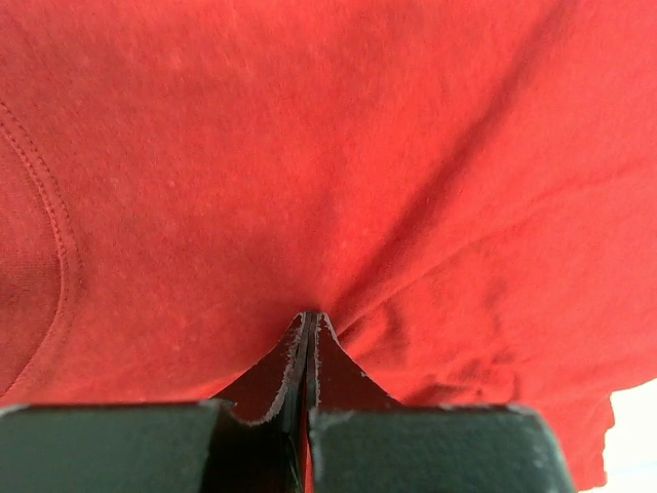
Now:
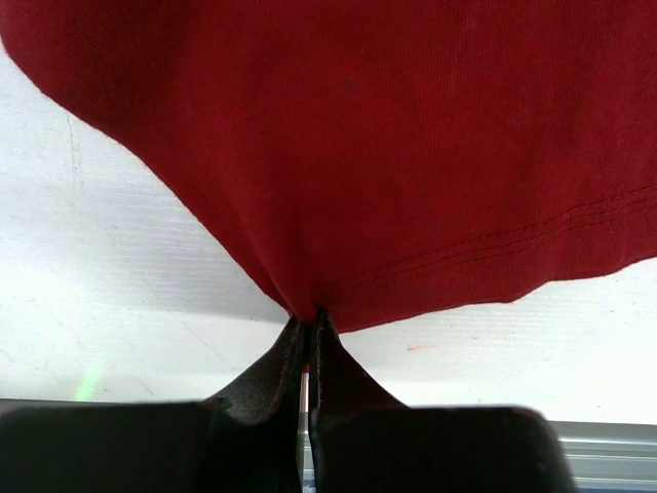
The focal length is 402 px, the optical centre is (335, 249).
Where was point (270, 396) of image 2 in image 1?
on the gripper
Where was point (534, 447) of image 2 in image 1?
on the gripper
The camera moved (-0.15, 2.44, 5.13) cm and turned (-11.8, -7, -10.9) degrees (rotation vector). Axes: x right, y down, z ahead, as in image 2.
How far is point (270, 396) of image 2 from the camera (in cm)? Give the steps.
In image 1: it moves with the camera, so can't triangulate
Depth by eye: about 7.4 cm
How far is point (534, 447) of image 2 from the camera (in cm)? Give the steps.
In image 1: it moves with the camera, so can't triangulate
Depth by eye: about 3.1 cm
